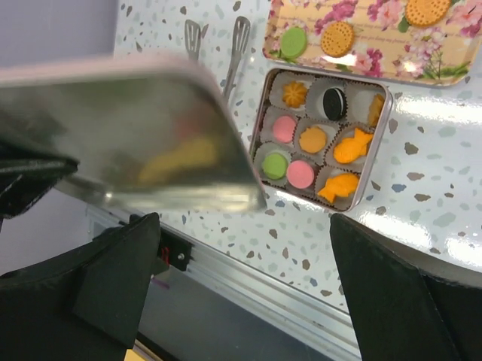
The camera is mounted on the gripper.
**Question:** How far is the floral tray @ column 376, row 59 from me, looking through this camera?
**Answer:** 41.3 cm

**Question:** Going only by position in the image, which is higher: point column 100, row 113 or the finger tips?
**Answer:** point column 100, row 113

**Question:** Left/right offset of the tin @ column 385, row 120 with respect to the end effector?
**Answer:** right by 19.1 cm

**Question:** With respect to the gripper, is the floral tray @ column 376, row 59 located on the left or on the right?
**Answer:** right

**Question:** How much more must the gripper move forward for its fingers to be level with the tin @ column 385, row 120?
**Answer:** 24.3 cm

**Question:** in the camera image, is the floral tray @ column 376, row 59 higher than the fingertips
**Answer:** yes

